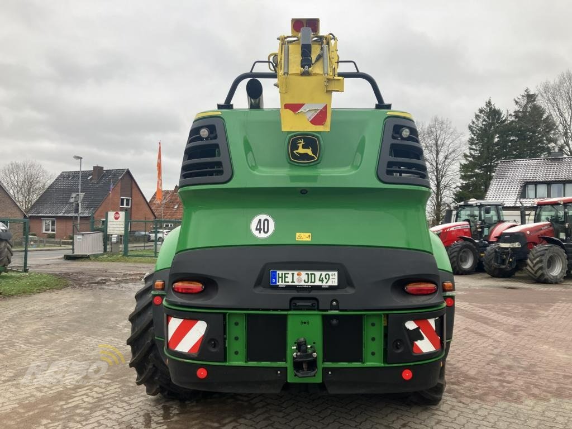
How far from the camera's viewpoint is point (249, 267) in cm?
270

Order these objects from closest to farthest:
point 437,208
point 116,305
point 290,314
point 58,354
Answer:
point 290,314
point 58,354
point 116,305
point 437,208

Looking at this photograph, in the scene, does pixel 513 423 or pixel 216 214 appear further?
pixel 513 423

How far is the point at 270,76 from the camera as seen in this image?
161 inches

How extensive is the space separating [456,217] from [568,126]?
3024cm

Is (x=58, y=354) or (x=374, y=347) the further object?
(x=58, y=354)

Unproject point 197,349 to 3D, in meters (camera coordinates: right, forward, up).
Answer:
(-0.53, 2.72, -0.80)

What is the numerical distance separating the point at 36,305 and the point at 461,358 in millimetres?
7418

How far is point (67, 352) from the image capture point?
17.6 feet

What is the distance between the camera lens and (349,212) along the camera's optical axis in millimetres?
2844

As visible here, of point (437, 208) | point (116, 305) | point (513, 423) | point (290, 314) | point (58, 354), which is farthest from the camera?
point (437, 208)

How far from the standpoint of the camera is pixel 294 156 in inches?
117

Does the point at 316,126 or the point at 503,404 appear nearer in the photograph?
the point at 316,126

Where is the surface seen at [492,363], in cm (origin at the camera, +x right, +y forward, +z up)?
(229, 509, -165)

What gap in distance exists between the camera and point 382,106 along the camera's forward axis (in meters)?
3.42

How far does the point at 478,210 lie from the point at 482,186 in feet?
98.4

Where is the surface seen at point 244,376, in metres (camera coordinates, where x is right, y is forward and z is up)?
(-0.24, 2.70, -0.95)

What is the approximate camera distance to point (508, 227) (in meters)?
15.6

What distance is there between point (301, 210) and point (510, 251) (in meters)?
12.9

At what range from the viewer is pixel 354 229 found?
9.19 feet

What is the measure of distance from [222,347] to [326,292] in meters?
0.69

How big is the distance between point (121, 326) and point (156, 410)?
11.6 feet

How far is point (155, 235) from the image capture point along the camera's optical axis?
20.5 metres
